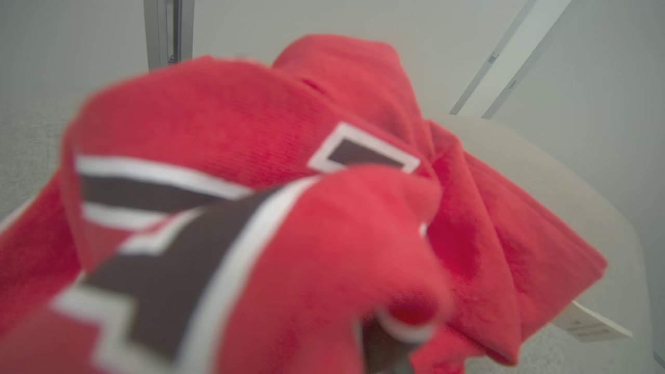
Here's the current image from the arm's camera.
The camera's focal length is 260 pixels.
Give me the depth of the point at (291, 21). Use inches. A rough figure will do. Roughly 20 inches
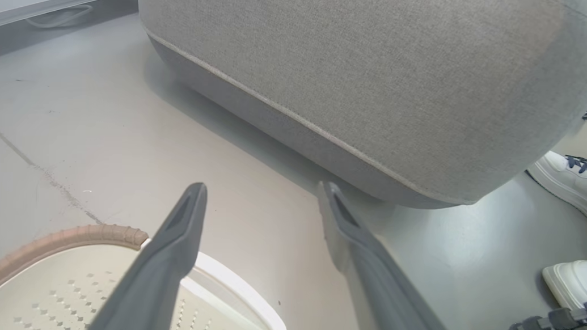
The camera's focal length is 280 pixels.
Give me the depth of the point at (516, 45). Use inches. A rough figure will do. Roughly 9 inches
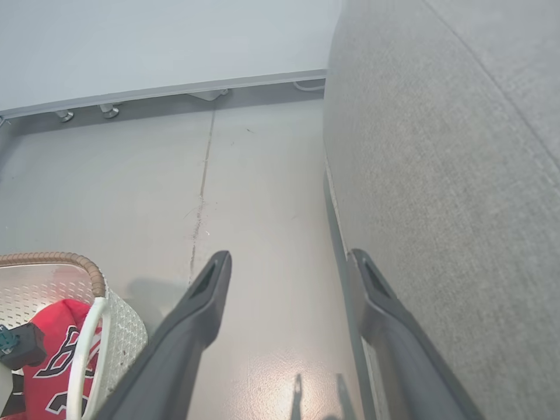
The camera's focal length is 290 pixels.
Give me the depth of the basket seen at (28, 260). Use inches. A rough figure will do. Roughly 12 inches
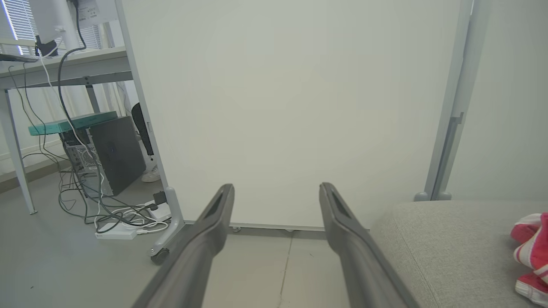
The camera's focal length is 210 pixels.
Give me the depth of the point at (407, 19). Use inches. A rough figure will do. Roughly 20 inches
